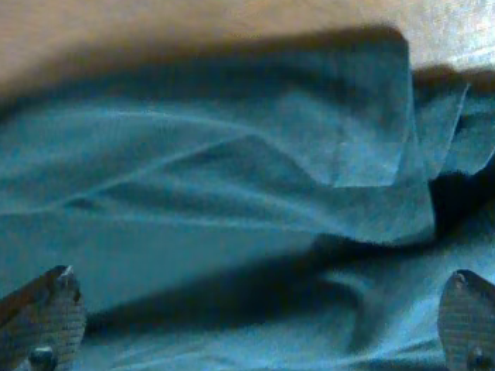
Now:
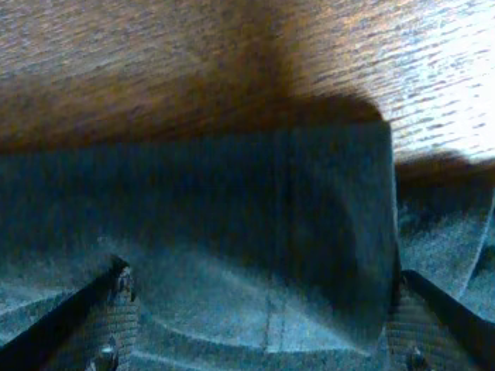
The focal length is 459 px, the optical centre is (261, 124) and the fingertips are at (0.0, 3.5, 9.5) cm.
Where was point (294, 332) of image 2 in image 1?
[354, 160]
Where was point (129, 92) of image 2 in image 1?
[261, 20]
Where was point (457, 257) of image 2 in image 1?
[446, 117]
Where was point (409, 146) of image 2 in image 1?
[421, 58]
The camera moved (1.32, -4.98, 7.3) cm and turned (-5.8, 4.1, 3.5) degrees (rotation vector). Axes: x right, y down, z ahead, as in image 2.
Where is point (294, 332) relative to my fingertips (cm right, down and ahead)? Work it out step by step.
In image 1: (354, 160)
Lens distortion: small
Corrected for the turn = (354, 160) rotated by (5.8, -4.1, -3.5) degrees = (321, 109)
Disparity in y = 109 - 332 = -223 px
Pixels from centre = 109 - 124 = -15 px
Depth = (focal length · move down - pixels from centre · move ahead) / disparity = (459 · (-4.98) - (-15) · 7.3) / (-223) = (-2285.82 - (-109.5)) / (-223) = -2176.32 / (-223) = 9.8 cm
Right of the camera = (x - centre x) · depth / focal length = (294 - 261) · 9.8 / 459 = 0.7 cm
Down from the camera = (y - centre y) · depth / focal length = (332 - 124) · 9.8 / 459 = 4.4 cm
Offset = (right, down, depth) - fingertips = (0.7, 4.4, 9.8) - (0.0, 3.5, 9.5) = (0.7, 0.9, 0.3) cm
Would the fingertips close on that exact spot? maybe
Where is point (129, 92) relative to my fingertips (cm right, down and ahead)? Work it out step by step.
In image 1: (261, 20)
Lens distortion: small
Corrected for the turn = (261, 20) rotated by (5.8, -4.1, -3.5) degrees = (220, -29)
Disparity in y = -29 - 92 = -121 px
Pixels from centre = -29 - 124 = -153 px
Depth = (focal length · move down - pixels from centre · move ahead) / disparity = (459 · (-4.98) - (-153) · 7.3) / (-121) = (-2285.82 - (-1116.9)) / (-121) = -1168.92 / (-121) = 9.7 cm
Right of the camera = (x - centre x) · depth / focal length = (129 - 261) · 9.7 / 459 = -2.8 cm
Down from the camera = (y - centre y) · depth / focal length = (92 - 124) · 9.7 / 459 = -0.7 cm
Offset = (right, down, depth) - fingertips = (-2.8, -0.7, 9.7) - (0.0, 3.5, 9.5) = (-2.8, -4.2, 0.2) cm
Would the fingertips close on that exact spot? no
